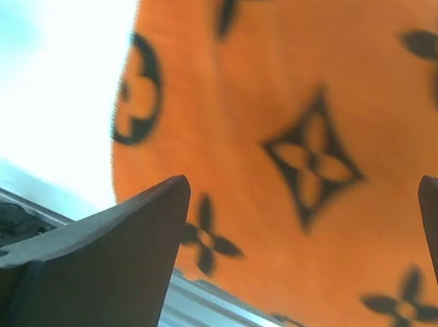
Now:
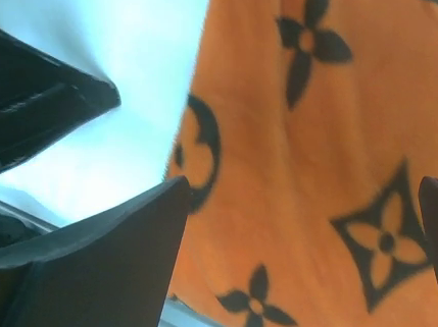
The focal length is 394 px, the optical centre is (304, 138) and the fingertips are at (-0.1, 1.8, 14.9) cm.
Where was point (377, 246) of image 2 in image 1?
[304, 165]
